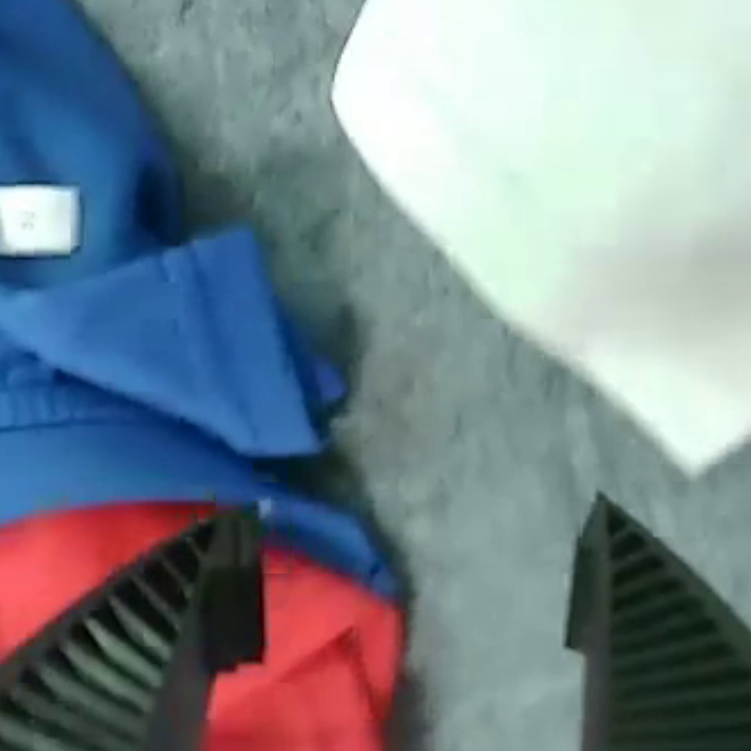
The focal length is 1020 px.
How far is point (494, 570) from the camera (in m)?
0.223
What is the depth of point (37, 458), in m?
0.198
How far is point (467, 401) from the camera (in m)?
0.222
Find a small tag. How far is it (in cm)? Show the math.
Location: (35, 217)
Edges: (32, 185), (32, 256)
Size in the image = 256 - 185 = 71 px
Actual size: about 1.4 cm
Distance = focal length * actual size / size in the image = 1020 * 1.4 / 71 = 20.1 cm
